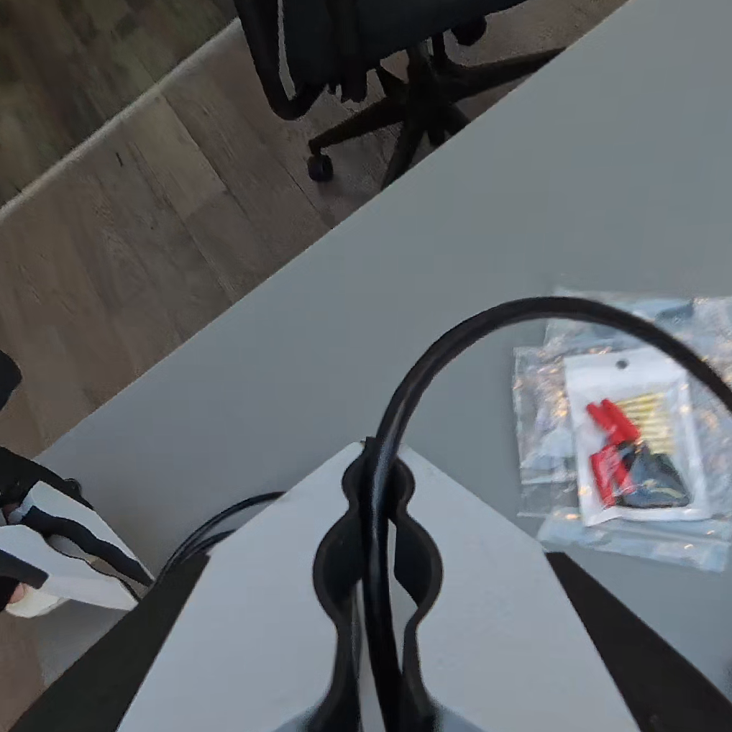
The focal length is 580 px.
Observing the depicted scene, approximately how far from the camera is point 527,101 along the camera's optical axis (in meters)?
0.563

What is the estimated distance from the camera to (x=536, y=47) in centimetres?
168.3

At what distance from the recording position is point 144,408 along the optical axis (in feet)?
1.808

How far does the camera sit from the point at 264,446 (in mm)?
489

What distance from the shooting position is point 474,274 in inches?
19.63

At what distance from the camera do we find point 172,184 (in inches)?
76.94

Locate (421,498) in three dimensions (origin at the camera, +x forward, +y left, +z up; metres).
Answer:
(0.106, -0.011, -0.025)

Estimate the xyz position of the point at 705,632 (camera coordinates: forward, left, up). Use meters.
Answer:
(0.320, -0.207, -0.161)

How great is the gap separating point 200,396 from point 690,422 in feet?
1.305

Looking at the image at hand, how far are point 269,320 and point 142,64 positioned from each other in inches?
83.40

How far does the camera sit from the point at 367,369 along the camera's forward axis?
1.609 ft

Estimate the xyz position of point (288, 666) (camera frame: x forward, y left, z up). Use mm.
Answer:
(70, 10, -39)

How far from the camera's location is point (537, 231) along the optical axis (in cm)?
49.7

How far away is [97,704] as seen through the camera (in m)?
0.065
